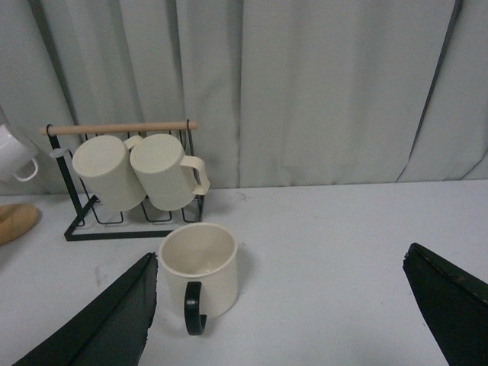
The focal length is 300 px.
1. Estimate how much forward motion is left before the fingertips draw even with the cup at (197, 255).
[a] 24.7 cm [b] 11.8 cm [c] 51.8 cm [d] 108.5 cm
a
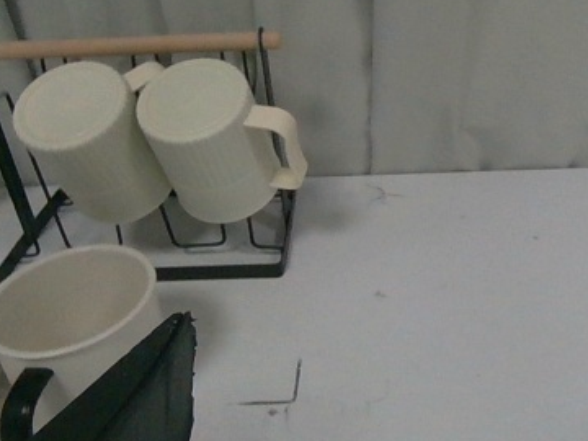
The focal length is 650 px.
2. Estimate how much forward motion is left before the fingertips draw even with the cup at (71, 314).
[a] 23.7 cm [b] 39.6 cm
a
